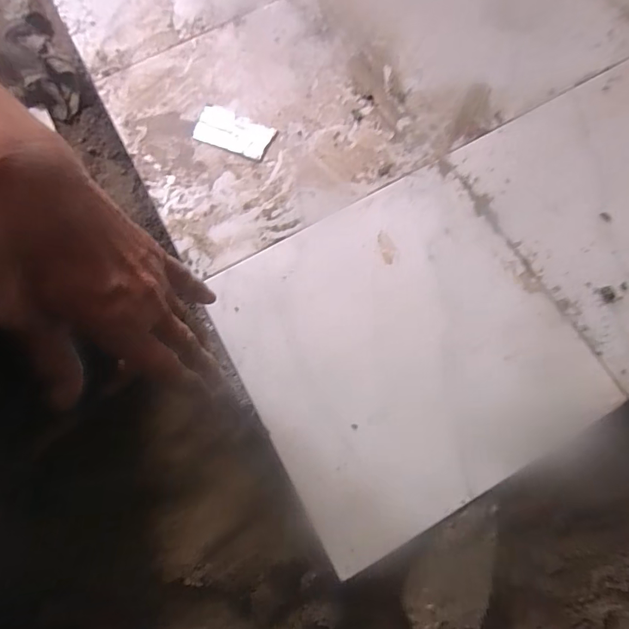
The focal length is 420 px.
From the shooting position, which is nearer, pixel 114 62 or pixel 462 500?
pixel 462 500

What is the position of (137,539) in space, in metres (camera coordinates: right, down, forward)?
(-0.222, 0.283, 0.534)

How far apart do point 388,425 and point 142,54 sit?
2.312 ft

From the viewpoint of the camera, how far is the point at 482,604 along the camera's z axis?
45.4 centimetres

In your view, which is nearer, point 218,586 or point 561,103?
point 218,586

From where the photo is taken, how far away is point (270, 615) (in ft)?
1.640

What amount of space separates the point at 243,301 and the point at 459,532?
0.379 metres

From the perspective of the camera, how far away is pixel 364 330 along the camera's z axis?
539 mm

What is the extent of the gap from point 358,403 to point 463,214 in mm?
300

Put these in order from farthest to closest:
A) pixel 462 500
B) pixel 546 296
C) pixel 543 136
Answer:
pixel 543 136 → pixel 546 296 → pixel 462 500

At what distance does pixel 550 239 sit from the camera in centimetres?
55.4

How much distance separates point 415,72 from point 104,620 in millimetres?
846

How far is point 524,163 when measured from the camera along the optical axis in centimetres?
58.8

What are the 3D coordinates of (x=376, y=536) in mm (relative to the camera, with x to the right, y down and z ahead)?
(70, 248, 469)

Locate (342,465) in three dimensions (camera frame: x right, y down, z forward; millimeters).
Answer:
(33, 178, 494)

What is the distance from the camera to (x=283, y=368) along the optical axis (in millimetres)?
530

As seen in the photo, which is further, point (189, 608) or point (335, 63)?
point (335, 63)

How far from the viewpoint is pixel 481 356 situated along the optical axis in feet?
1.686

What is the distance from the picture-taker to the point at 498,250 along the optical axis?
0.553 meters

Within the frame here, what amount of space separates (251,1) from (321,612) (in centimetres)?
91.6

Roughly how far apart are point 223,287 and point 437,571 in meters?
0.424

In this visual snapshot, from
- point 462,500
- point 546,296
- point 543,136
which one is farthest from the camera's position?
point 543,136

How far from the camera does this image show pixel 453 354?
0.520 m
